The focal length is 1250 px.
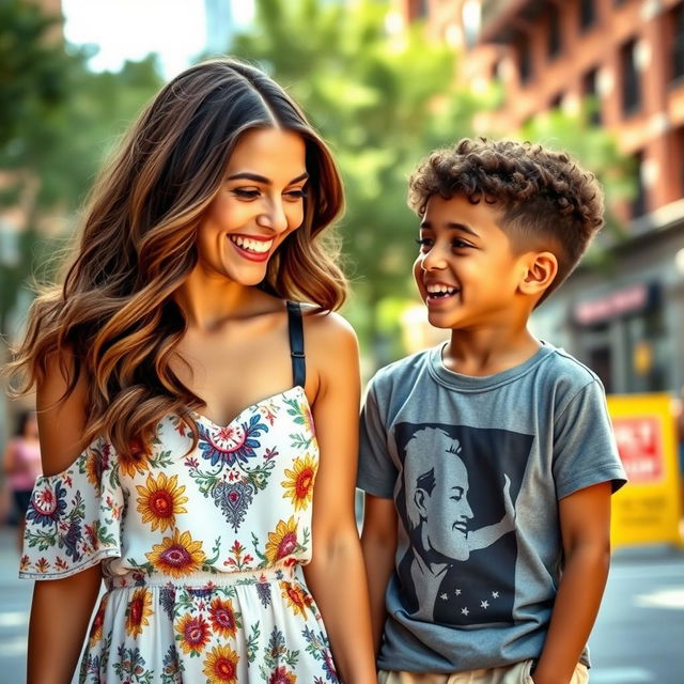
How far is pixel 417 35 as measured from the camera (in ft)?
85.0

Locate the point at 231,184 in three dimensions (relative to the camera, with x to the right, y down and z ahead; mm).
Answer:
(-239, -340, 2688)

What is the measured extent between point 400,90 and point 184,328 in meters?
23.4

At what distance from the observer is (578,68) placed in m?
31.8

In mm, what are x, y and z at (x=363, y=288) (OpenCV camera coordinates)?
(456, -1123, 25922)

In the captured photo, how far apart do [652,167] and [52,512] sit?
26.7 metres

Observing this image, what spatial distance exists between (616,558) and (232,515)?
11.8 metres

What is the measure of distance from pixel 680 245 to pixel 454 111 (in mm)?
5563

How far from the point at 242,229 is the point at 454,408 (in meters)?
0.60

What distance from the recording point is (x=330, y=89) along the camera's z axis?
953 inches

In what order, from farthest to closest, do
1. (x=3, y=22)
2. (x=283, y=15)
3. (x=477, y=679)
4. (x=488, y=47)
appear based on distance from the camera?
(x=488, y=47)
(x=283, y=15)
(x=3, y=22)
(x=477, y=679)

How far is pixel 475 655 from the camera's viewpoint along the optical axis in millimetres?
2566

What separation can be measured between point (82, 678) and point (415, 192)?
1292 mm

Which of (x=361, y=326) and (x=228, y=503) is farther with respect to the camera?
(x=361, y=326)

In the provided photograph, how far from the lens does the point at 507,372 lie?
106 inches

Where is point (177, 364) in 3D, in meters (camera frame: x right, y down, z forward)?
(-0.36, 0.05, 2.76)

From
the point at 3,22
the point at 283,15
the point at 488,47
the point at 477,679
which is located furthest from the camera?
the point at 488,47

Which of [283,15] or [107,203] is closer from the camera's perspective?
[107,203]

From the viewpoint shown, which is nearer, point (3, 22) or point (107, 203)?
point (107, 203)

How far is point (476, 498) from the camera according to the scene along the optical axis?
2658 millimetres

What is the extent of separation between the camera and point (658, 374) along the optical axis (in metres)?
28.2

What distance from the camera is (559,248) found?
276 cm

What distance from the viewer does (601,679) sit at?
7.43 m
